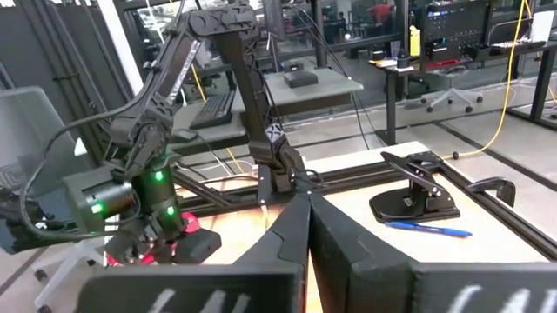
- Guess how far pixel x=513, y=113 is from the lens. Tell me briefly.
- The z-distance from the camera to pixel x=513, y=113 is 2.93m.
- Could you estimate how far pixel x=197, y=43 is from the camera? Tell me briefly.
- Pixel x=197, y=43 lies at roughly 0.42m from the camera.
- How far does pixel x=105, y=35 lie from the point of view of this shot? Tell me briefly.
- From the viewpoint of this photo, pixel x=105, y=35 is 2.74m away.
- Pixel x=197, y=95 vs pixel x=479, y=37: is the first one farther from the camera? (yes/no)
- Yes.
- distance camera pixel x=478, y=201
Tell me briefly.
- The depth of pixel x=478, y=201 is 0.54m.
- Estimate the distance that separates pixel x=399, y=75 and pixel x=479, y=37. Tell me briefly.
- The estimated distance from pixel x=479, y=37 to pixel x=399, y=75 is 0.60m.
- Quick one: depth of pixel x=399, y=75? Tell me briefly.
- The camera depth at pixel x=399, y=75 is 2.16m.
